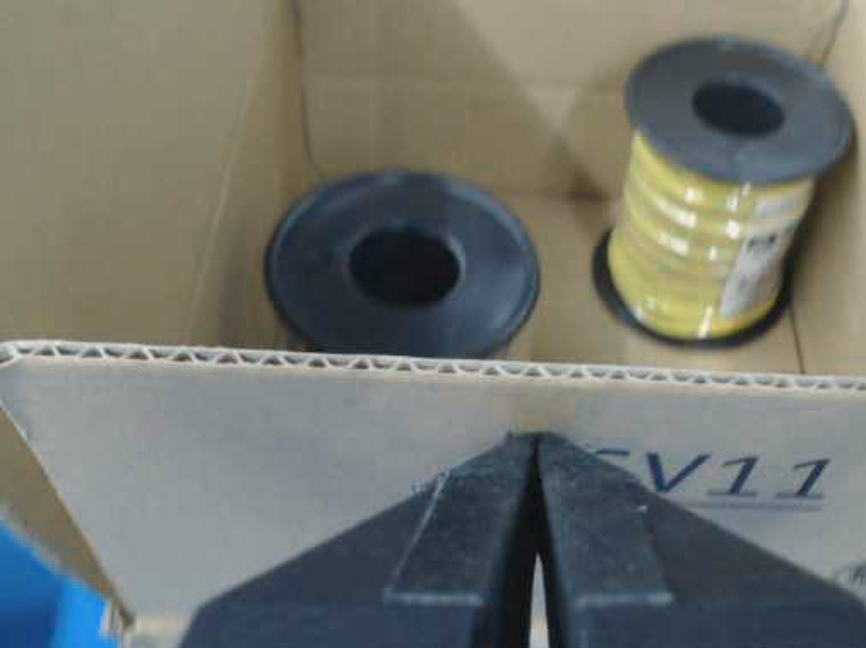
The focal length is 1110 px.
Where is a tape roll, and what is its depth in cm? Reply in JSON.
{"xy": [397, 264], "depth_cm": 33.2}
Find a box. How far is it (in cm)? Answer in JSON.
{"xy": [408, 93], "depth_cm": 43.2}
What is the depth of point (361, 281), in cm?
32.1
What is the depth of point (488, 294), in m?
0.309
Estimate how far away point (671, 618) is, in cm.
9.4
